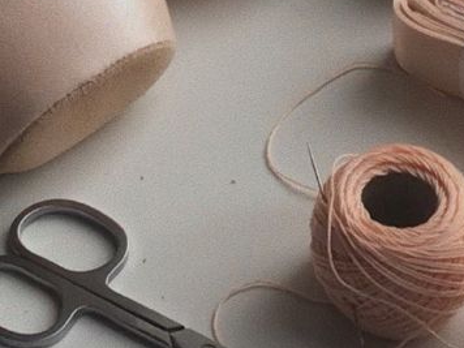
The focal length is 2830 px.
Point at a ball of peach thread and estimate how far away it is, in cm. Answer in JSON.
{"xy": [396, 240], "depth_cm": 68.5}
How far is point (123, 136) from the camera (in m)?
0.751
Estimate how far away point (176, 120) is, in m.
0.754
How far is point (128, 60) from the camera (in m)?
0.731
